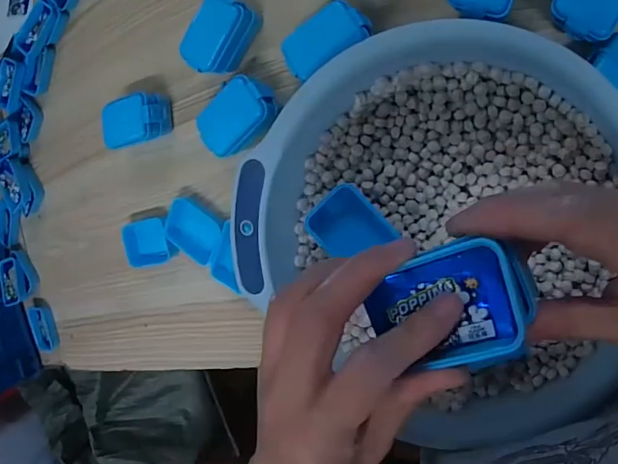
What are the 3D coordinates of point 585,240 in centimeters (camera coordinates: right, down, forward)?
(8.8, 0.2, 13.8)

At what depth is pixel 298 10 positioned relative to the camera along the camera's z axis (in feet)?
1.18

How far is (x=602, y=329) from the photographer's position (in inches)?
6.17

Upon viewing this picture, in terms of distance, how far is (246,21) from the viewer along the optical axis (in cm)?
34.8

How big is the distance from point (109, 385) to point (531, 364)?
848 millimetres

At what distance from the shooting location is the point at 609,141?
23.3 cm

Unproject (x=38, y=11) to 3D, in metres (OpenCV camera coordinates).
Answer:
(-0.336, -0.257, 0.469)

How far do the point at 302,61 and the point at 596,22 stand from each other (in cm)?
19.1

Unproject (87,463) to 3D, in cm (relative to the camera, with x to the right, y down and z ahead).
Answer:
(-55.0, 51.0, 96.2)

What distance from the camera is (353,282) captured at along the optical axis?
169 mm

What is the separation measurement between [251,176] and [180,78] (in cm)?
17.3

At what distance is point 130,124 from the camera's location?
395 millimetres

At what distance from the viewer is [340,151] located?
1.054 feet

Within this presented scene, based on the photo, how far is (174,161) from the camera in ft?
1.43

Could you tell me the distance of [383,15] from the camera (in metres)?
0.34
